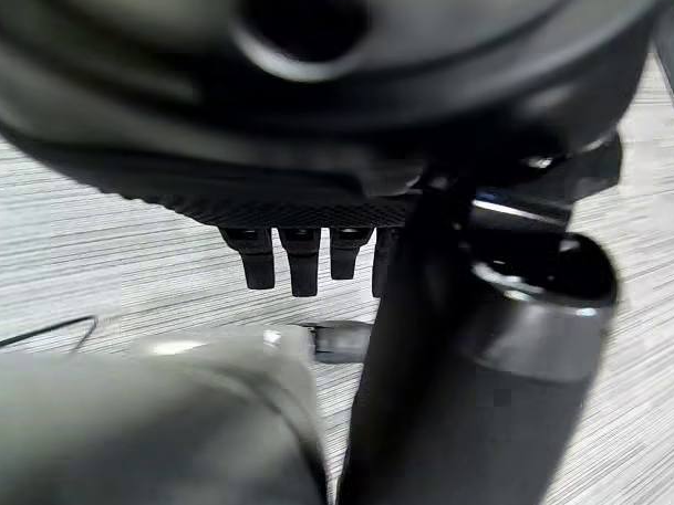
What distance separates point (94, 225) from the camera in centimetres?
53.6

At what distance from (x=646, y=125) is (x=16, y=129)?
1.131 metres

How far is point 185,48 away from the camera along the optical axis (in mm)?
45

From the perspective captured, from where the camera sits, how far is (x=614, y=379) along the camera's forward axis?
0.703 m

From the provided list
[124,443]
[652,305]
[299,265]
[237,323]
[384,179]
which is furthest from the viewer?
[652,305]

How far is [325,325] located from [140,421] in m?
0.501

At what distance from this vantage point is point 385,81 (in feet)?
0.156

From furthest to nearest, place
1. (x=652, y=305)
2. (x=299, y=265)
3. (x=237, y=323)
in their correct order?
(x=652, y=305)
(x=237, y=323)
(x=299, y=265)

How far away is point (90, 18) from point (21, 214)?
2.129ft

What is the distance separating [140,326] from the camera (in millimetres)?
523

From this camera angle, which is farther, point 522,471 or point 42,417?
point 42,417

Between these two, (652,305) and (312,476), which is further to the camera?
(652,305)

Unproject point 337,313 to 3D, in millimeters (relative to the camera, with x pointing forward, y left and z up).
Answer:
(589, 0, -108)

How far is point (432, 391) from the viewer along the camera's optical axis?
0.193 ft

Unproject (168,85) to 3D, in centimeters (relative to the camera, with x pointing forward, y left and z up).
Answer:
(4.9, 2.4, 2.4)

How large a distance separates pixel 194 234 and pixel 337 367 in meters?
0.323

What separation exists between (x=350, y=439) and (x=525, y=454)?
0.122ft

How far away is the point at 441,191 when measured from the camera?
2.54 inches

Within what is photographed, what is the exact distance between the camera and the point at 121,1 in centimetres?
4.2

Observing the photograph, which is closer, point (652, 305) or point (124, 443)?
point (124, 443)

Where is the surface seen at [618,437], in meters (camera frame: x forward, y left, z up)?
(0.689, -0.608, -0.400)

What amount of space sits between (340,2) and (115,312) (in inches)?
23.57

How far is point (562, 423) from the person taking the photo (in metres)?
0.061
